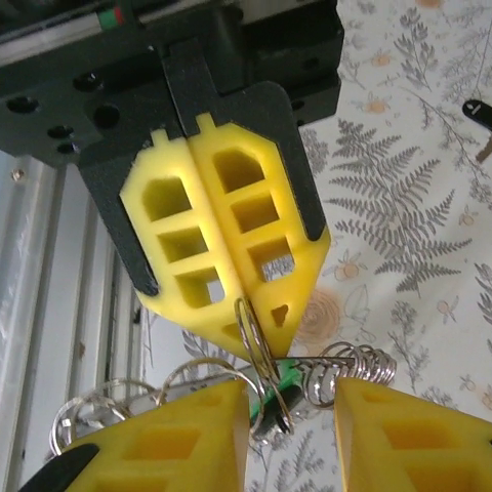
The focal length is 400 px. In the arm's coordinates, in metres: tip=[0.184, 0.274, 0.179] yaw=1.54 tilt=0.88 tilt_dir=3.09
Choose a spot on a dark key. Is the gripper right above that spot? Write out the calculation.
Dark key: at (491, 119)
Spot straight below the gripper: (284, 421)
Offset right in the image ≈ 0.179 m
Offset up in the image ≈ 0.230 m
Image right, in the arm's axes = (cos(yaw), sin(yaw)) = (cos(1.54), sin(1.54)) = (0.031, 1.000)
Image up, in the arm's axes = (-sin(yaw), cos(yaw)) = (-1.000, 0.031)
Move = offset right * image right + offset up * image up = 0.179 * (0.031, 1.000) + 0.230 * (-1.000, 0.031) = (-0.224, 0.186) m
New position = tip + move = (0.184, 0.274) + (-0.224, 0.186) = (-0.040, 0.460) m
Length of the move = sqrt((-0.224)^2 + 0.186^2) = 0.291 m
Lined up (within 0.02 m)? 0.291 >= 0.02, so no
